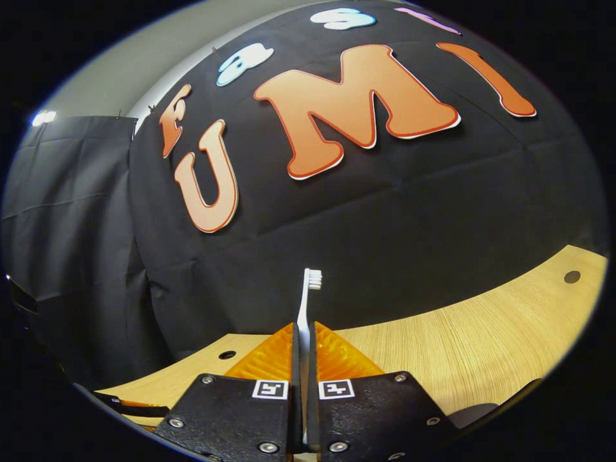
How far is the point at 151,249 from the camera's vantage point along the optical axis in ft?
1.943

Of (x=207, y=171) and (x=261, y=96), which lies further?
(x=207, y=171)

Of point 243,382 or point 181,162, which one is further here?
point 181,162

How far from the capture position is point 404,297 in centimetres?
34.6

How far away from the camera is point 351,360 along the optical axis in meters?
0.087

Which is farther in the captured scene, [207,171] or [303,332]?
[207,171]

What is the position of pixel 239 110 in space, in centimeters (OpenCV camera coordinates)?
(-16.8, -34.2, 40.8)

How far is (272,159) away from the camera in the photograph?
1.304 ft

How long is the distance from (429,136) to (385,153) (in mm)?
91

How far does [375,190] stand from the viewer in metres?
0.334

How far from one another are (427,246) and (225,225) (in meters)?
0.454

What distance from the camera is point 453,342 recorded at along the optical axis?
0.211 m

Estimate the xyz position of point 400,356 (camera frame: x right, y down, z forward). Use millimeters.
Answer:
(149, 224, 245)

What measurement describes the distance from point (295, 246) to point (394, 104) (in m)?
0.371

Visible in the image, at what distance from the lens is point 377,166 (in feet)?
1.058

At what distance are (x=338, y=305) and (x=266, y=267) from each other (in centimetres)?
18.8

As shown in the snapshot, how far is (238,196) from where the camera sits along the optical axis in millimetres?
452
